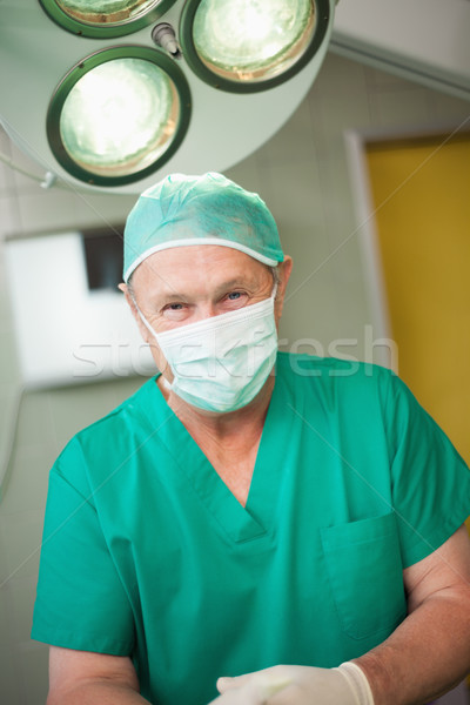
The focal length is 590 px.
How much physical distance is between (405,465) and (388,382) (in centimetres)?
15

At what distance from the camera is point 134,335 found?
1.80 m

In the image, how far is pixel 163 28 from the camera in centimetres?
63

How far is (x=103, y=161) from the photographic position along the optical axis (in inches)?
30.3

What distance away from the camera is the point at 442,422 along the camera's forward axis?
6.38 feet

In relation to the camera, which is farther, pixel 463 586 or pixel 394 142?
pixel 394 142

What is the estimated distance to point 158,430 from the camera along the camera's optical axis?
3.13 feet

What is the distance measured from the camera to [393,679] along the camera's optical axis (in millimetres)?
744

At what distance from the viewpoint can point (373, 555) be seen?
34.9 inches

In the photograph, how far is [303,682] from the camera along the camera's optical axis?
694 millimetres

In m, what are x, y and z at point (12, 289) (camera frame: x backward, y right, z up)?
(-1.76, -0.67, 0.19)

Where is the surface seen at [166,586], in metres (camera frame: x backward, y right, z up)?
(-0.86, -0.10, -0.34)

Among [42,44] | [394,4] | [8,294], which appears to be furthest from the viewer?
[8,294]

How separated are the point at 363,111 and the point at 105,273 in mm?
928

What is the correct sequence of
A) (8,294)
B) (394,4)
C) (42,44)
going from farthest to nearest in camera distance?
(8,294)
(394,4)
(42,44)

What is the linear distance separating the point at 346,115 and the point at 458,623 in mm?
1480

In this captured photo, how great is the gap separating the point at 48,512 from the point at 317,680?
1.45 feet

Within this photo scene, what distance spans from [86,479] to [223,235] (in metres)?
0.42

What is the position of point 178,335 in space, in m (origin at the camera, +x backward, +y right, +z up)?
(-0.88, -0.09, 0.03)

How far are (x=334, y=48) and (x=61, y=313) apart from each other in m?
1.17

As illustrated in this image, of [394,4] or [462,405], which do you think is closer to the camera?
[394,4]

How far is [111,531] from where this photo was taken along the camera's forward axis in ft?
2.78

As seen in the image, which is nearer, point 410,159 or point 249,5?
point 249,5
